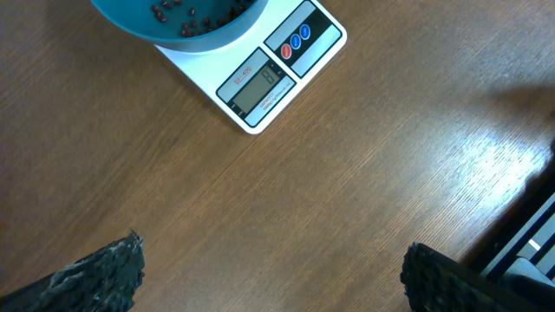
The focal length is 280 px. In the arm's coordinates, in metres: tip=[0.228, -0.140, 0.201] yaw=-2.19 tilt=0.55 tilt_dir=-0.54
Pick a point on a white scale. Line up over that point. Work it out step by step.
White scale: pixel (253, 74)
Going straight down, the gripper lands at: (286, 205)
Gap right in the picture ≈ -0.035 m
Gap up in the picture ≈ 0.137 m
Picture right, in the arm's axes = (cos(yaw), sin(yaw)) = (cos(-2.19), sin(-2.19)) = (-0.580, -0.814)
Picture up, in the arm's axes = (-sin(yaw), cos(yaw)) = (0.814, -0.580)
Move = gap right × picture right + gap up × picture up = -0.035 × (-0.580, -0.814) + 0.137 × (0.814, -0.580) = (0.132, -0.051) m
New position = tip + move = (0.228, -0.140) + (0.132, -0.051) = (0.360, -0.191) m
Distance to move = √(0.132² + (-0.051)²) = 0.142 m
Lined up to begin with (within 0.02 m)? 0.142 ≥ 0.02, so no
